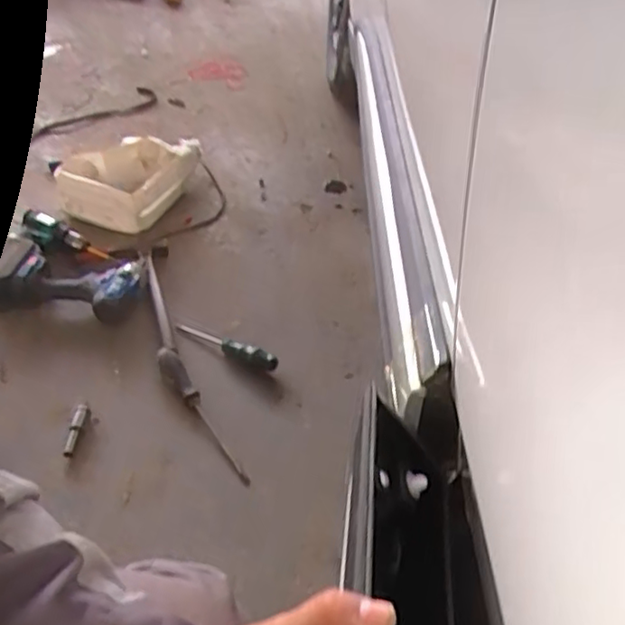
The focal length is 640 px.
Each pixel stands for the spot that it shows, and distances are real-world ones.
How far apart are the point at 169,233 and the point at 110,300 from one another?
0.23 metres

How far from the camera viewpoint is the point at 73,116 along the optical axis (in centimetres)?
152.9

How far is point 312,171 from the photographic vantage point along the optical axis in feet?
4.82

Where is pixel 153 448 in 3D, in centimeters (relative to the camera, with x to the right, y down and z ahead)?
(-22.0, 18.9, 88.8)

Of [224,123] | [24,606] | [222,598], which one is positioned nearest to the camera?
[24,606]

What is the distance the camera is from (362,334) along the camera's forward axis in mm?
1064

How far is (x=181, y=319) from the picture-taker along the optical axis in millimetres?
1074

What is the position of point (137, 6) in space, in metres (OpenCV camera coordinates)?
(-0.589, -1.030, 2.154)

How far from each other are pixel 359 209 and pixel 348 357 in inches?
16.34

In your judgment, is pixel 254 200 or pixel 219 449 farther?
pixel 254 200

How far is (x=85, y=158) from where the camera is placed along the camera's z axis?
1.29 meters

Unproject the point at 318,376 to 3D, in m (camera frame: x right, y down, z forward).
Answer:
(0.009, 0.100, 1.000)

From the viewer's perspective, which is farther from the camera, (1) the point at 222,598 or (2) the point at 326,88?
(2) the point at 326,88

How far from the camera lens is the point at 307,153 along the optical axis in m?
1.54

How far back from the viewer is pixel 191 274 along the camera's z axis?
115.5 cm

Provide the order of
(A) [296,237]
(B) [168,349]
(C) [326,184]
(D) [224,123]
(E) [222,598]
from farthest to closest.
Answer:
1. (D) [224,123]
2. (C) [326,184]
3. (A) [296,237]
4. (B) [168,349]
5. (E) [222,598]

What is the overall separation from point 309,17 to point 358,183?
89.4 centimetres

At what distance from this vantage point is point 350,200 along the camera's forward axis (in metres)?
1.35

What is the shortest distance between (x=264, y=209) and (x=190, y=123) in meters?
0.42

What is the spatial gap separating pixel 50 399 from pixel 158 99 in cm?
97.7

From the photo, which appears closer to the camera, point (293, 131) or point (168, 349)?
point (168, 349)

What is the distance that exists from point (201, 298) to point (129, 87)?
88.5 centimetres

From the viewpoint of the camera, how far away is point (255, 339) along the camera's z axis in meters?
1.03
